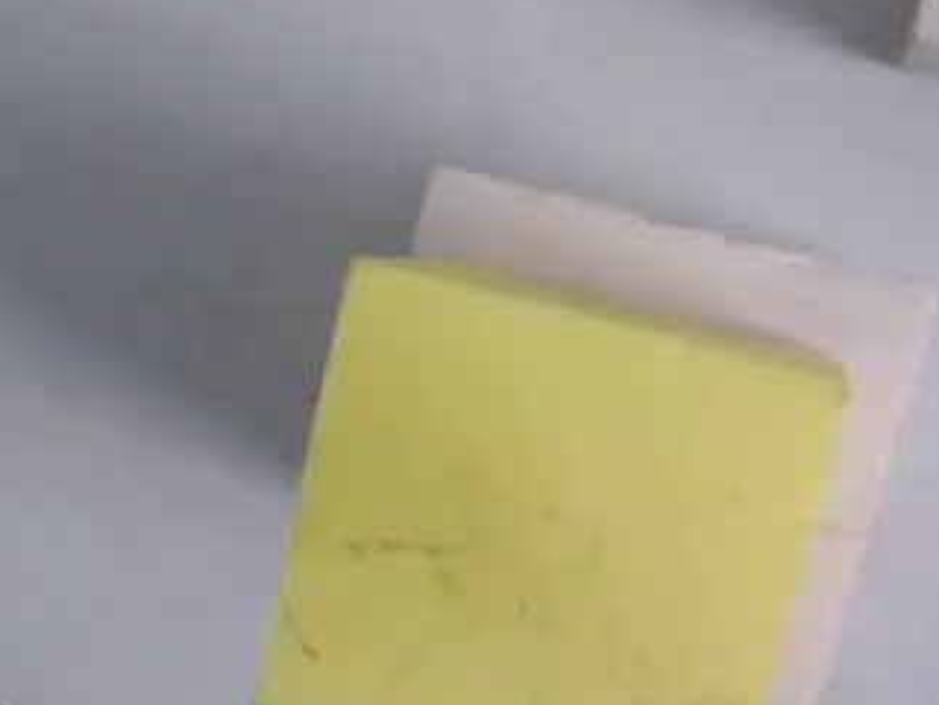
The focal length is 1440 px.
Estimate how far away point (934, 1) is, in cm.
25.1
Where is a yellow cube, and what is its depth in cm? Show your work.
Position in the image: (561, 506)
Opposite edges: (304, 493), (786, 614)
Apparent size = sqrt((786 - 304)^2 + (614 - 493)^2) = 497 px
Actual size ≈ 5.9 cm
Distance = focal length * actual size / apparent size = 1440 * 5.9 / 497 = 17.1 cm
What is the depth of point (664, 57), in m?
0.301
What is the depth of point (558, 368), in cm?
16.8
